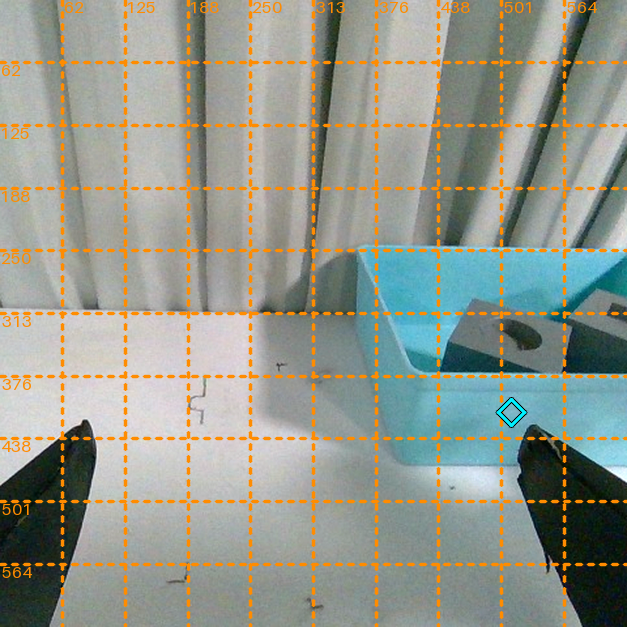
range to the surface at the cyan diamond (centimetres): 39.1
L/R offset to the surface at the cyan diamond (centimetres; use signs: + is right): 18.9
